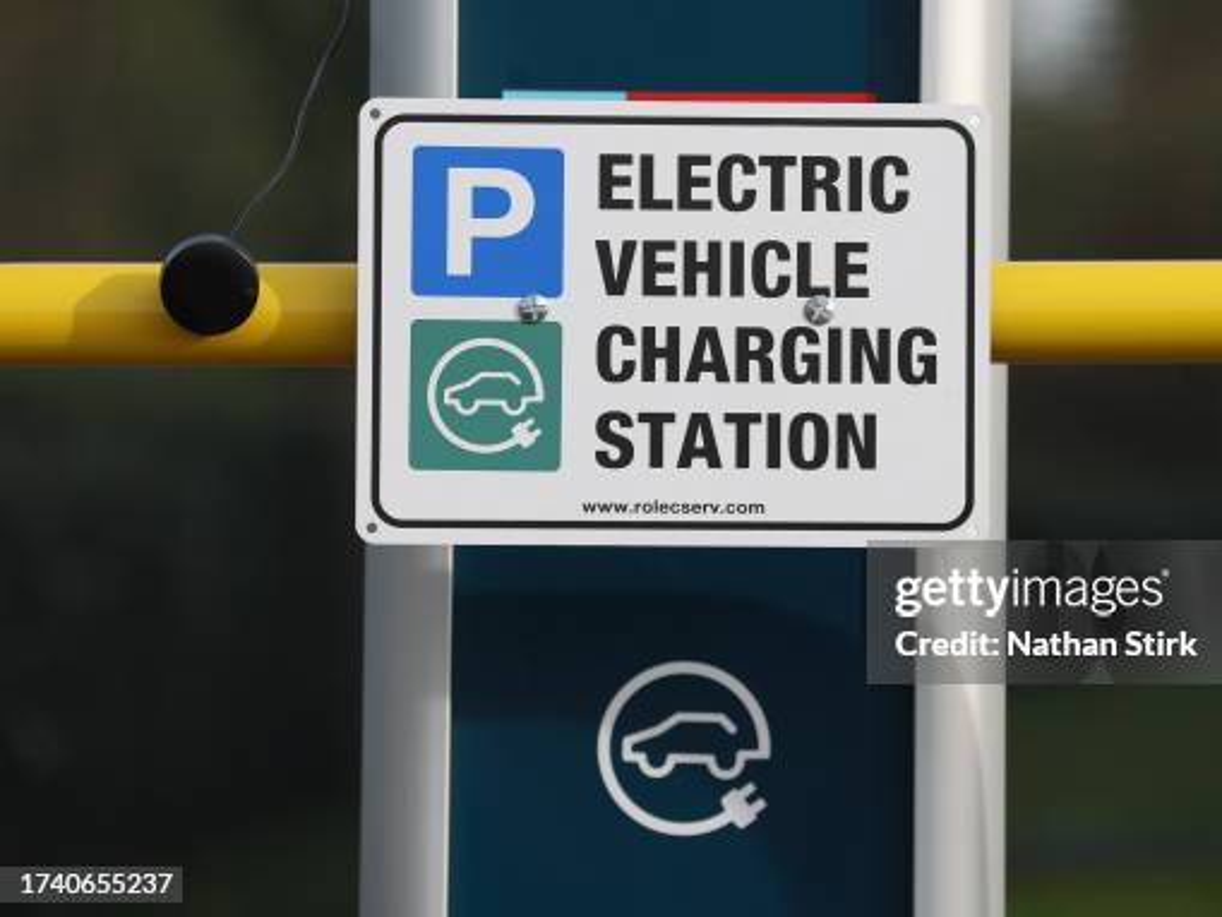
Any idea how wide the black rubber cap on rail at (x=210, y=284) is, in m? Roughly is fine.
The black rubber cap on rail at (x=210, y=284) measures 0.05 m across.
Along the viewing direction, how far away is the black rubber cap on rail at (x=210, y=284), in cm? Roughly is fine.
The black rubber cap on rail at (x=210, y=284) sits 164 cm from the camera.
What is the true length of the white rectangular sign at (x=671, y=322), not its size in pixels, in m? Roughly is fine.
The longest visible dimension of the white rectangular sign at (x=671, y=322) is 0.30 m.
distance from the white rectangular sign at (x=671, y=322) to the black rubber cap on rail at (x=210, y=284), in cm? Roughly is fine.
The distance from the white rectangular sign at (x=671, y=322) to the black rubber cap on rail at (x=210, y=284) is 22 cm.
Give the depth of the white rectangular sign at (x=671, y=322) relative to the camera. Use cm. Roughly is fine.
The z-distance from the camera to the white rectangular sign at (x=671, y=322) is 167 cm.
